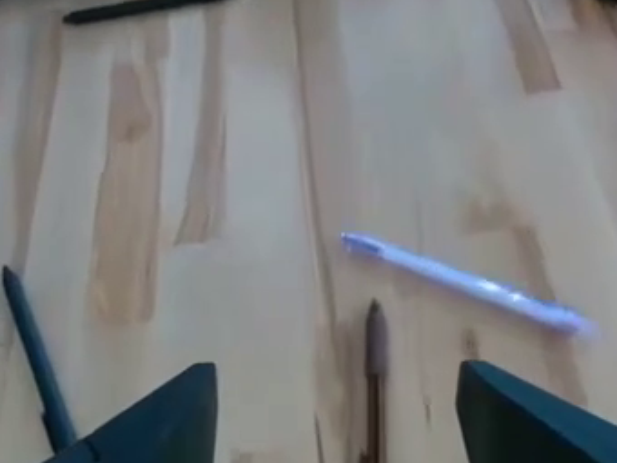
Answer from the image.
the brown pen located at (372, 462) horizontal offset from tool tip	right by 2.7 centimeters
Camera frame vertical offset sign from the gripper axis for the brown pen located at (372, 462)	down
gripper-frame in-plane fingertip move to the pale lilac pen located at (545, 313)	right by 11.7 centimeters and down by 6.0 centimeters
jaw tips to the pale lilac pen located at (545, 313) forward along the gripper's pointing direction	18.2 centimeters
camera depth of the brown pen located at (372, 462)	28.4 centimeters
